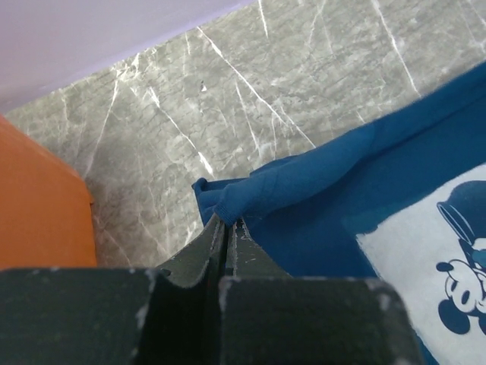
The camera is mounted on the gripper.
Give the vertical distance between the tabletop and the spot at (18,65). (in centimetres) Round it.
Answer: 4 cm.
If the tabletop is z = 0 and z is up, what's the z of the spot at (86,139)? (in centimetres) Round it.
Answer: 0 cm.
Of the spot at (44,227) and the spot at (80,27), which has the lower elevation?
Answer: The spot at (80,27).
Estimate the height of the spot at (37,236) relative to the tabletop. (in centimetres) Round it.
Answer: 10 cm.
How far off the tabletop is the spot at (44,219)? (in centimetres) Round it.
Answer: 9 cm.
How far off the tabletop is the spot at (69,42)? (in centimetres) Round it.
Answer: 4 cm.
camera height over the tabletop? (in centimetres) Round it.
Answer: 30 cm.
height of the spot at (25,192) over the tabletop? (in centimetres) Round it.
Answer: 11 cm.
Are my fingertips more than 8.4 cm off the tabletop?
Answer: Yes.
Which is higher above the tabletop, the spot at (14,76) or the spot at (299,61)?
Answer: The spot at (14,76).
